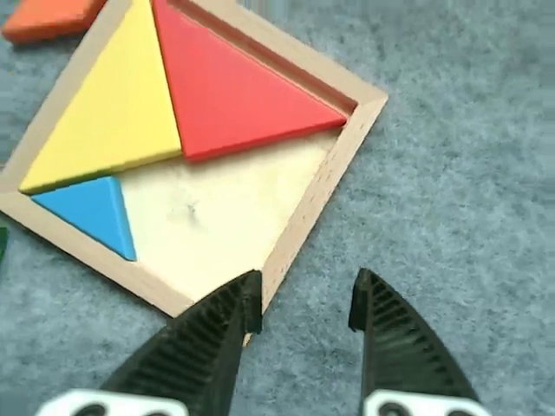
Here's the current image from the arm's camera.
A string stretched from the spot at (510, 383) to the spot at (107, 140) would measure 0.19 m.
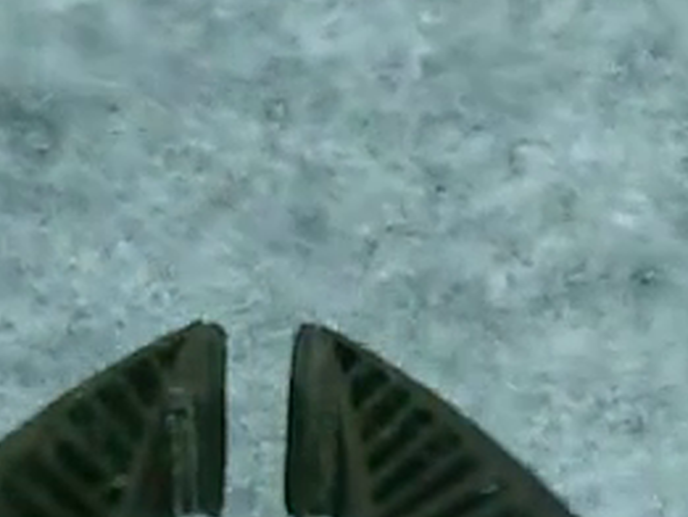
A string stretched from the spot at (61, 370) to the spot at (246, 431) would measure 0.02 m.
